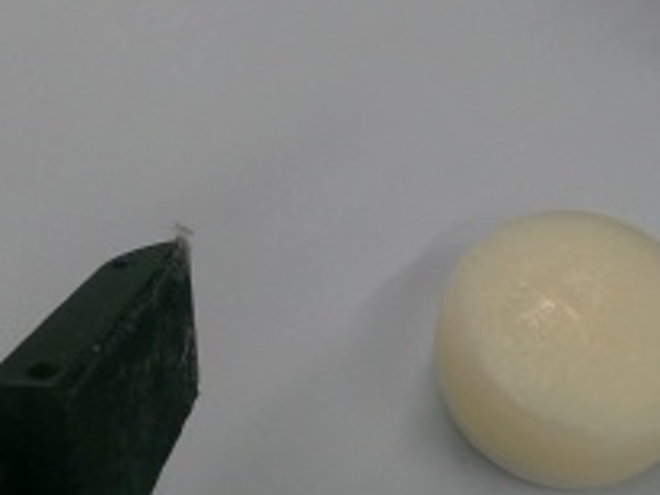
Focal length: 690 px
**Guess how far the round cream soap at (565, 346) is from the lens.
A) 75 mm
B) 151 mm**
B

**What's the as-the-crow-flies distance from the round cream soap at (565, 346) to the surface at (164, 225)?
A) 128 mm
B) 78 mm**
A

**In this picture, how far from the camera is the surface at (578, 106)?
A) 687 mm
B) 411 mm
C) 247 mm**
C

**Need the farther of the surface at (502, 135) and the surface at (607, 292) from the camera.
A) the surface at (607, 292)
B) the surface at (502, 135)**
B

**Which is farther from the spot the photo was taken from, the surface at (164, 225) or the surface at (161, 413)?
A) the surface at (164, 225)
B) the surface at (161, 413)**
A

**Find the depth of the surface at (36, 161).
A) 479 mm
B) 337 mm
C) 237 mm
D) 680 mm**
C

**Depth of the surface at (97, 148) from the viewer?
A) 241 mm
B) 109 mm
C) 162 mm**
A

